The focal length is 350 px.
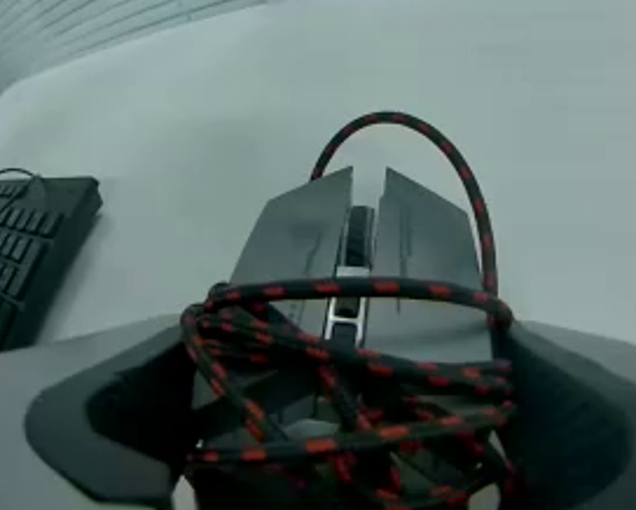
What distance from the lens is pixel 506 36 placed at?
0.175m

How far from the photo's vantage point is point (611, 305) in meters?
0.102

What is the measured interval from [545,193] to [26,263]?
0.883 ft

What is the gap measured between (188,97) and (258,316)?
22.7cm

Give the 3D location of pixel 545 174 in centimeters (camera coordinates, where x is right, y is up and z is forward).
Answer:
(9.7, 2.9, 13.0)

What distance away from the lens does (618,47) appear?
0.139 meters

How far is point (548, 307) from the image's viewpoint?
0.110m

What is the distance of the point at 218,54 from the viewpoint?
0.920 ft

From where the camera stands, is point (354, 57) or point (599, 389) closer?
point (599, 389)

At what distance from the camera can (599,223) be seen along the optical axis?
0.372 feet

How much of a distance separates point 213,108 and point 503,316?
225 millimetres

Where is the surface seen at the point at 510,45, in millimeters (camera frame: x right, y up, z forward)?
(120, 122, 170)

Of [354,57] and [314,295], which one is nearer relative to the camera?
[314,295]

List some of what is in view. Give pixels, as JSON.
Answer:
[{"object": "red-and-black braided cable", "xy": [347, 422]}, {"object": "grey mouse", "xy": [382, 237]}]

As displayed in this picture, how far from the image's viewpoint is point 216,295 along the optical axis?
10.5 cm

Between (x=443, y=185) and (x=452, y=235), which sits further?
(x=443, y=185)

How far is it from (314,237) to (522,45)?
17.9cm

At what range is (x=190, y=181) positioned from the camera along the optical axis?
8.01 inches
